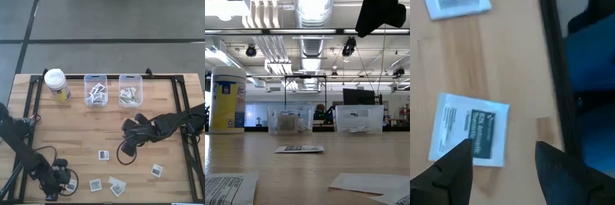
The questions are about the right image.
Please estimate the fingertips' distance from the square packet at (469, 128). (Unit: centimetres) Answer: approx. 5.5 cm
